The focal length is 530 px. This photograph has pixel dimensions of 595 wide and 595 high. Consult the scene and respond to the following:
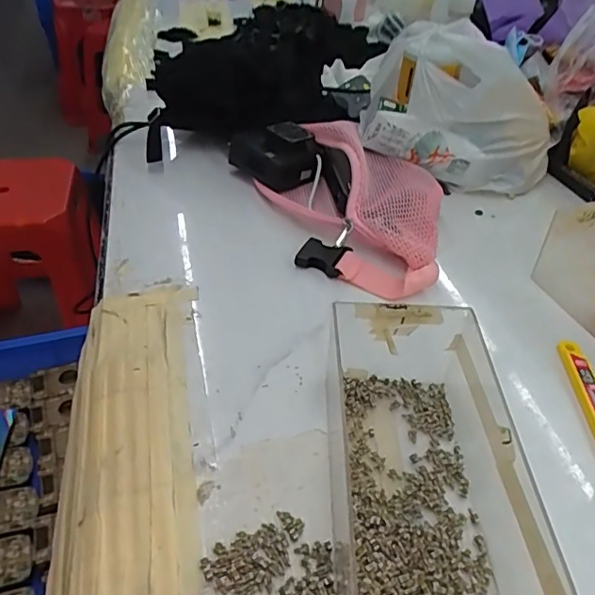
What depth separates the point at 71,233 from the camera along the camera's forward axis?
3.305 ft

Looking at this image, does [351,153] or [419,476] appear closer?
[419,476]

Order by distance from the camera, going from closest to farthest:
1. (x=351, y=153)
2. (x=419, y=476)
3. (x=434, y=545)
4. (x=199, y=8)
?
1. (x=434, y=545)
2. (x=419, y=476)
3. (x=351, y=153)
4. (x=199, y=8)

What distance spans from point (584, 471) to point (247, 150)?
43.0 centimetres

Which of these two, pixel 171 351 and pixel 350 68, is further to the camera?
pixel 350 68

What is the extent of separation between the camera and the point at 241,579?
0.889ft

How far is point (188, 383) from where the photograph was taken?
36.7cm

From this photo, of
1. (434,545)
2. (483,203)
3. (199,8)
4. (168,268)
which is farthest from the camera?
(199,8)

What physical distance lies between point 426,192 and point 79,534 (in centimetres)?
40.0

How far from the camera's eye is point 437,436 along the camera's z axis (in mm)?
342

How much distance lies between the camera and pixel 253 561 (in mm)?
278

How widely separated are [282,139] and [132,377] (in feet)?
1.009

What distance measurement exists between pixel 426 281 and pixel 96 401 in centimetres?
27.3

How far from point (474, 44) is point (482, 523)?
1.608ft

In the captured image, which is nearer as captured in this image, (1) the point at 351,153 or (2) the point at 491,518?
(2) the point at 491,518

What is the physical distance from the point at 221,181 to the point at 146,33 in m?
0.448

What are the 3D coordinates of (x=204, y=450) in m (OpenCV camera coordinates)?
(-0.057, 0.094, 0.329)

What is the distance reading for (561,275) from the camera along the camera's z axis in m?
0.471

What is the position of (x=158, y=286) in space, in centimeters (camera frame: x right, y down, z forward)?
(-11.5, -0.9, 44.3)

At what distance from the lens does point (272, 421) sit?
0.349 meters

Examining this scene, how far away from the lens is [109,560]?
0.271 m

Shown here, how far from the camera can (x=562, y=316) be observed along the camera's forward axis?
439 mm

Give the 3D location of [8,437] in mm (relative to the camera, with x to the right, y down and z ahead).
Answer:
(-344, 166, 634)
